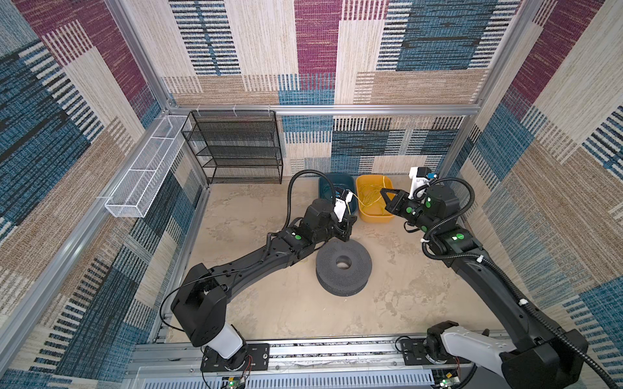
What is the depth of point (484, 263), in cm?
49.0
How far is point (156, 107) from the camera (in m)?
0.914
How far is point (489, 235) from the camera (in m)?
0.946
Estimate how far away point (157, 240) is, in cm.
88.7
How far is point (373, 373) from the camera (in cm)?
71.5
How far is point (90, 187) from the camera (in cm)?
62.5
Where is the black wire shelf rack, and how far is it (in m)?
(229, 146), 1.122 m
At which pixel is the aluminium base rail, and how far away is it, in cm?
(355, 362), 73.3 cm
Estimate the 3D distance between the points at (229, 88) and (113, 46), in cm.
33.6
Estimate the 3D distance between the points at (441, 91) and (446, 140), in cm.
26.1
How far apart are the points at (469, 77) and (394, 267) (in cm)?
76.3
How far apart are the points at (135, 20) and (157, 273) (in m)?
0.817
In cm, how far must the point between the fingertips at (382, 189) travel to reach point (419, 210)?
14.5
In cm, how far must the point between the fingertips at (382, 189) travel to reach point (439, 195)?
21.3
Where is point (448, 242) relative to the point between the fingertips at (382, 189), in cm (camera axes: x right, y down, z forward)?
8.3, 12.3, -21.8
